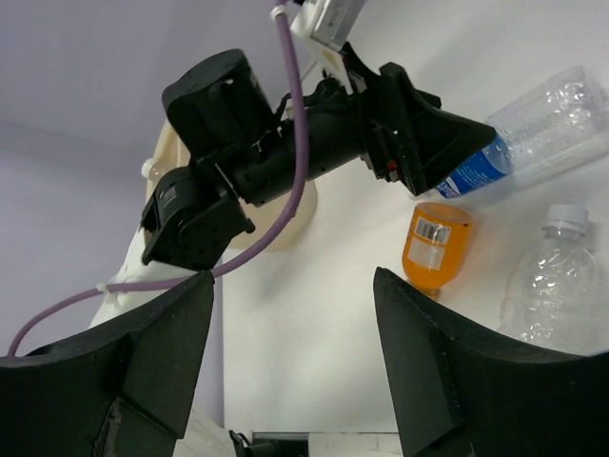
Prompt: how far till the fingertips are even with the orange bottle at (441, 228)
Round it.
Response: 17 cm

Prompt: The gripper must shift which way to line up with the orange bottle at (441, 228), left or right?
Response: right

